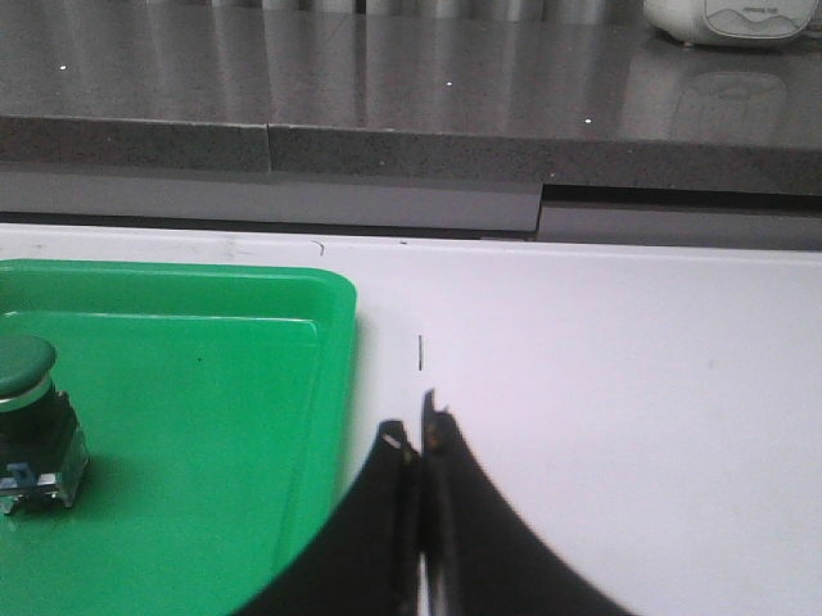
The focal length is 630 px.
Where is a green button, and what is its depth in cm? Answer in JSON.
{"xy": [28, 416], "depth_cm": 26.1}
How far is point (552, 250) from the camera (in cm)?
53.3
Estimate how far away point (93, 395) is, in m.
0.353
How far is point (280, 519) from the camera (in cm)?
28.7
